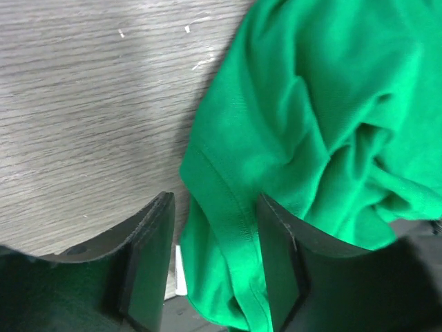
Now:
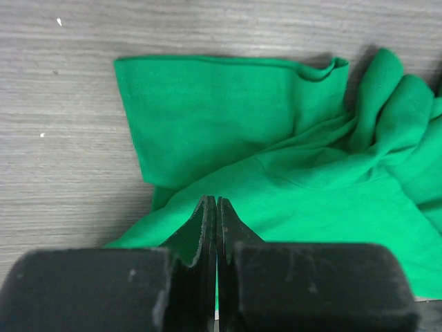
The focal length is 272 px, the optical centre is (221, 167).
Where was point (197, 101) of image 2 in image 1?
out of view
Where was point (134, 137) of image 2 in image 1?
out of view
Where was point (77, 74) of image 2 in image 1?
out of view
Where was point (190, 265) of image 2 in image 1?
on the gripper
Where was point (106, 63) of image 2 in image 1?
out of view
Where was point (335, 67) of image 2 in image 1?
out of view
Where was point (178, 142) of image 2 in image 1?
out of view
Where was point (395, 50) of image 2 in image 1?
out of view
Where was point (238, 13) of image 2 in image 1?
out of view
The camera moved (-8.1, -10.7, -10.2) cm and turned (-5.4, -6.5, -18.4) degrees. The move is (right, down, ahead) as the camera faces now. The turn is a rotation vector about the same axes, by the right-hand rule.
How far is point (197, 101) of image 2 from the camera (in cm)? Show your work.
Match in image 1: out of view, so can't triangulate
Depth by eye ~ 18.2 cm
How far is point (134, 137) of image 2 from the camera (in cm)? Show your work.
Match in image 1: out of view, so can't triangulate
Depth by eye ~ 18.6 cm
